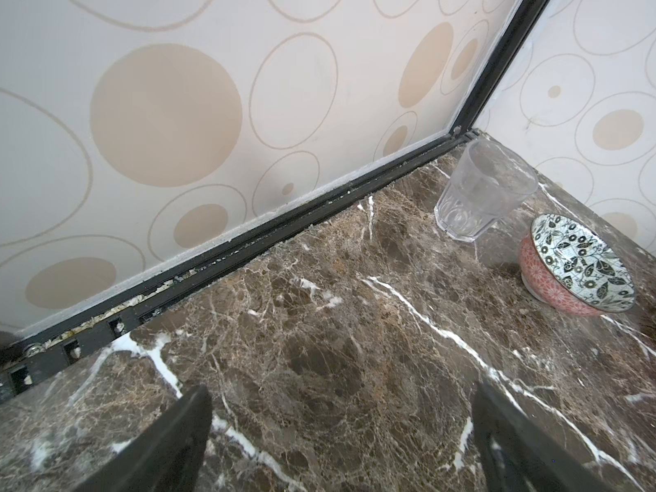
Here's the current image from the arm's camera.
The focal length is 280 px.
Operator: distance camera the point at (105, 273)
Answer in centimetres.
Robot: 25.7
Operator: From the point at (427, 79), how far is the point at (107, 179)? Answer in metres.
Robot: 0.409
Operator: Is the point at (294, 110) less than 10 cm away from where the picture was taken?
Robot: No.
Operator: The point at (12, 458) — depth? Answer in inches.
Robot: 6.6
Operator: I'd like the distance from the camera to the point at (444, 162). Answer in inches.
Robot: 17.1
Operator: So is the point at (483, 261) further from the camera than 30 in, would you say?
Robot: No.
